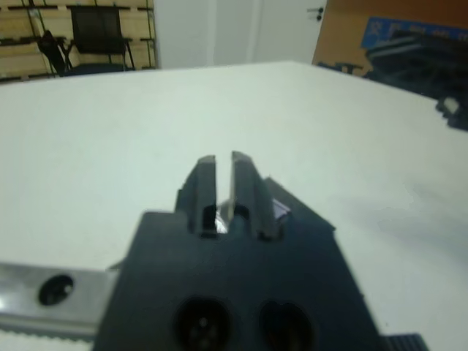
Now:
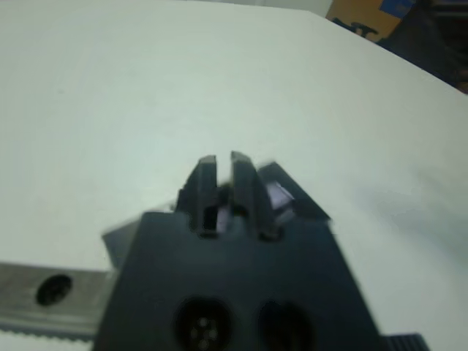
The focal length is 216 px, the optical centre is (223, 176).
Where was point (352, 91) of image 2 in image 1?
[341, 121]
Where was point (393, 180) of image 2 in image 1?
[387, 196]
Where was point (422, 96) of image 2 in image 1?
[413, 117]
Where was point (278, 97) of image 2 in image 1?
[270, 136]
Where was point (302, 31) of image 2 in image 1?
[290, 79]
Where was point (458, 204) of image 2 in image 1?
[460, 211]
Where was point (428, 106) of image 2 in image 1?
[421, 124]
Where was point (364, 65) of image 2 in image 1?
[351, 98]
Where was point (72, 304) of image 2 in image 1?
on the gripper
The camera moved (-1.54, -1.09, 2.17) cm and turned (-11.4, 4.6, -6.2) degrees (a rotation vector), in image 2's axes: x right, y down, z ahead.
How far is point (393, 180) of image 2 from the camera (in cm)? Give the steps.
Same point in image 1: (387, 196)
Lens distortion: small
Corrected for the turn = (387, 196) rotated by (11.4, -4.6, 6.2) degrees = (360, 169)
Shift in x = 360 - 393 = -33 px
Pixels from centre = 360 - 223 = 137 px
Depth = (focal length * move right - pixels from centre * move ahead) / shift = (216 * (-1.54) - 137 * 2.17) / (-33) = (-332.64 - 297.29) / (-33) = -629.93 / (-33) = 19.1 cm
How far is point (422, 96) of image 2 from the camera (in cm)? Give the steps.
Same point in image 1: (413, 117)
Lens distortion: too large to triangulate
Depth by eye: about 35.1 cm
